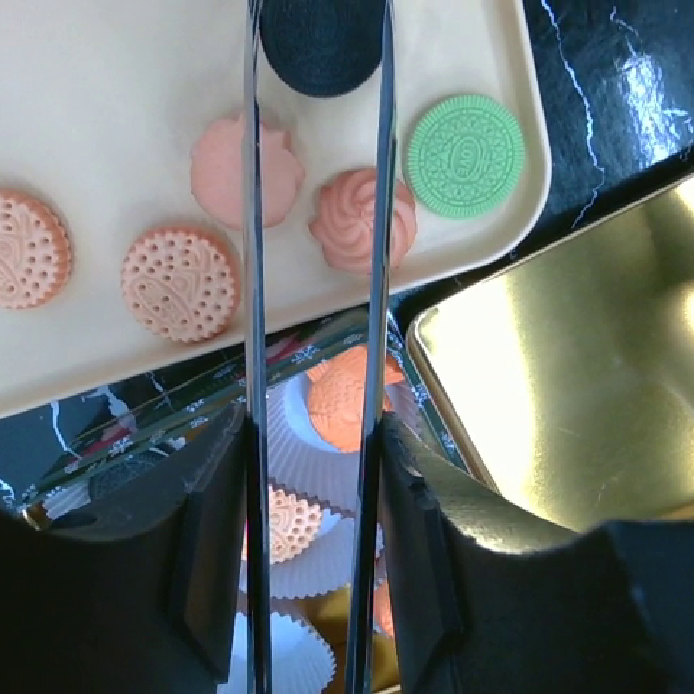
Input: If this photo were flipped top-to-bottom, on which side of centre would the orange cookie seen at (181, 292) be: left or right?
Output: left
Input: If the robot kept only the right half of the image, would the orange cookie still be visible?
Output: no
